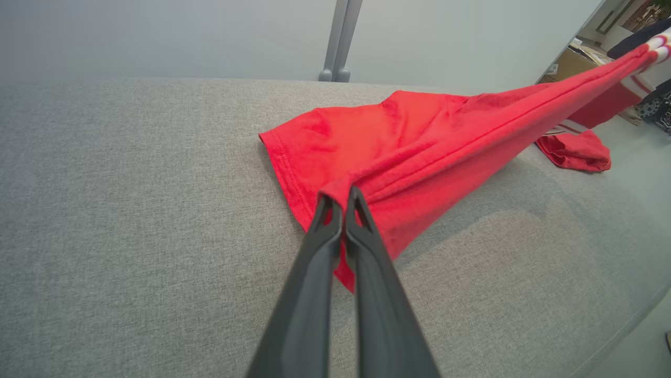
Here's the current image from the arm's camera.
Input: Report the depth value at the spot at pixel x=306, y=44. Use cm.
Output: 62.9
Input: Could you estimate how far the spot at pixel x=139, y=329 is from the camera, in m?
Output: 0.161
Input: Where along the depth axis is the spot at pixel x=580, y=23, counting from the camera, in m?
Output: 0.831
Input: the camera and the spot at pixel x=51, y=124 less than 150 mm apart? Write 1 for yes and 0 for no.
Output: 0
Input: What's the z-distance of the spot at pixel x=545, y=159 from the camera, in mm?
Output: 411
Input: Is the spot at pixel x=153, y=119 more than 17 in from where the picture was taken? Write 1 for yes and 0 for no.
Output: 0
